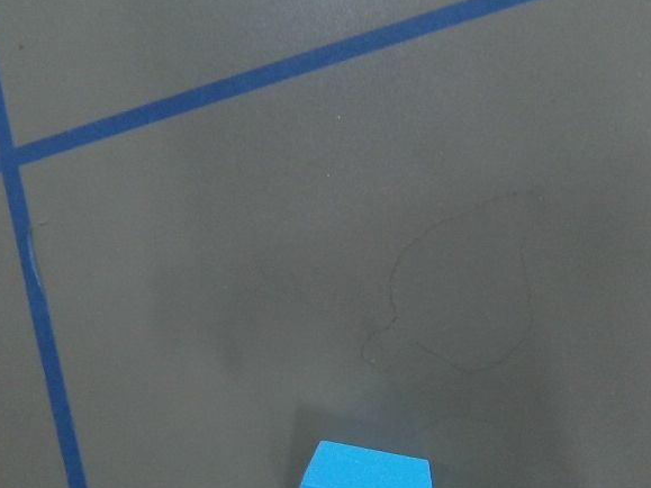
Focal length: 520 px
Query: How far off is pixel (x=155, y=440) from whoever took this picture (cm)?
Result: 25.7
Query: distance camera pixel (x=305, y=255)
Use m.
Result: 0.250
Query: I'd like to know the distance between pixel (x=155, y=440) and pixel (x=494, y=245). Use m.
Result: 0.189
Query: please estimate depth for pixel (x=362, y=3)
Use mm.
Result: 252
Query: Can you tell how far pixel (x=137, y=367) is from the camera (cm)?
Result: 25.9
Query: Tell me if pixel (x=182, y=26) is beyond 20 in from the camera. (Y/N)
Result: N.
